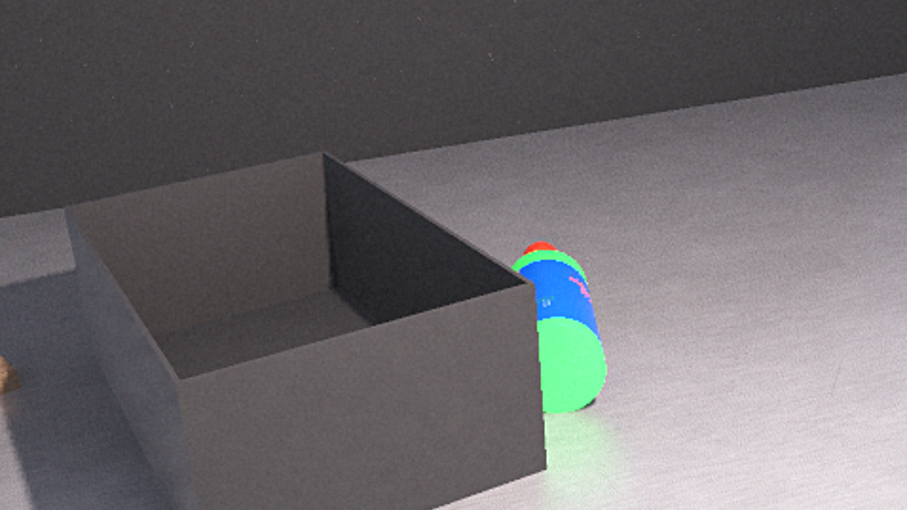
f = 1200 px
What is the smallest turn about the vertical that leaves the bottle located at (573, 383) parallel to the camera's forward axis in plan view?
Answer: 2°.
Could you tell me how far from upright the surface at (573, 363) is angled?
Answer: 0°.
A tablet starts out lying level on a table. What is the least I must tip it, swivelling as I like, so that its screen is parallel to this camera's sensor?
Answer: 68°.
